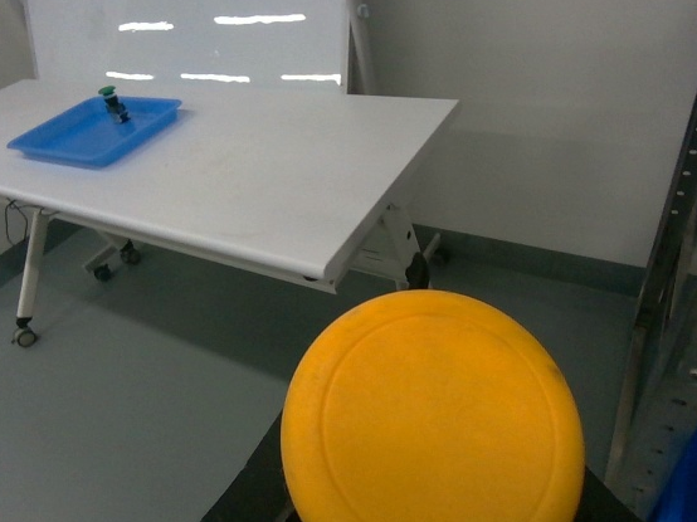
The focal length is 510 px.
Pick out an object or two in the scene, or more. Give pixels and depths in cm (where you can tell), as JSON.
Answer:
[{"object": "yellow button", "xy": [433, 427], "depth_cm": 6.5}, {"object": "shallow blue tray", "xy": [62, 142]}, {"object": "green button", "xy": [107, 98], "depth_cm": 109.1}, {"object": "whiteboard", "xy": [181, 16]}]

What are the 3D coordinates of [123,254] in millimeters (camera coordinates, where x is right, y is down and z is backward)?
(-897, -24, -1990)

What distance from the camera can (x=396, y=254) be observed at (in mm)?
988

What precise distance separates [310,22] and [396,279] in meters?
0.574

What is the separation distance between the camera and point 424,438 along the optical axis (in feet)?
0.210

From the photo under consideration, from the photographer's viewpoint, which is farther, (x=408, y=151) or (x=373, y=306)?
(x=408, y=151)

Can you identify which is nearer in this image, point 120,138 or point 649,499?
point 649,499

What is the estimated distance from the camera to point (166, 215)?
2.564 feet

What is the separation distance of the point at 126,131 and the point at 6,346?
1.152 meters

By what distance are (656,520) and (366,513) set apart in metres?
0.775

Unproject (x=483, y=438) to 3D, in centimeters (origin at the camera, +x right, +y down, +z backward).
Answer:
(1.8, 2.3, -6.4)

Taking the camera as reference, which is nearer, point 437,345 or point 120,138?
point 437,345

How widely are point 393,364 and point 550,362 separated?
0.023 m

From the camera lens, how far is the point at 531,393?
0.067m

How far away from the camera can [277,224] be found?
2.333ft

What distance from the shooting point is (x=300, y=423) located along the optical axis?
0.216ft

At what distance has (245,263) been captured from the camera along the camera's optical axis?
0.713 m

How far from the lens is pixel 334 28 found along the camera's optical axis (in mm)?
1017
